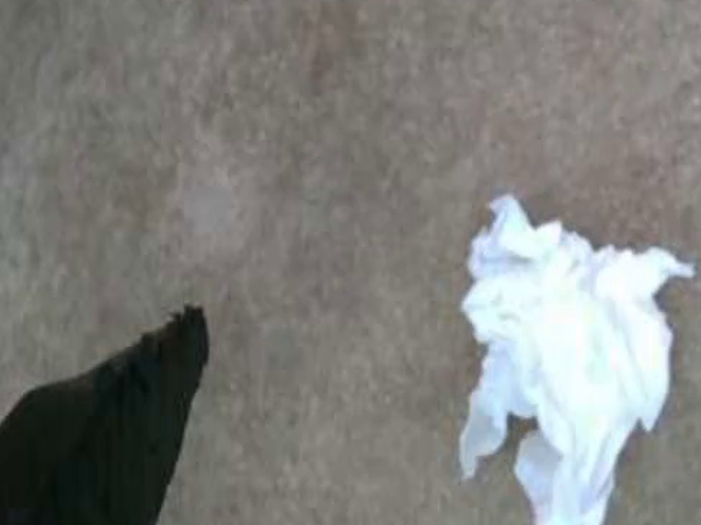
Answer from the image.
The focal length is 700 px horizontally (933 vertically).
### Tell me the distance from the viewpoint to point column 654, row 275. A rough figure will do. Answer in a sentence.
I'd estimate 18 cm.

### distance from camera to point column 5, row 383? A rough figure will do. Tell me briefly.
Somewhere near 33 cm.

### Depth reading at point column 380, row 75? A rough figure will do. Answer in a sentence.
Its depth is about 24 cm.

### Estimate how far from the lens point column 141, row 302 is. A rough figure will do. Answer in a sentence.
It's roughly 29 cm from the lens.

### What's the distance to point column 264, row 381 from the camera position? A rough figure will do. Tell me briefly.
About 26 cm from the camera.

### What depth would a depth sensor at the camera report for point column 53, row 302? A rough figure will do. Tell me briefly.
Roughly 32 cm from the viewpoint.

### Distance, point column 190, row 110 to point column 5, row 383? A rough figure will do. Tell me briefly.
Approximately 13 cm.

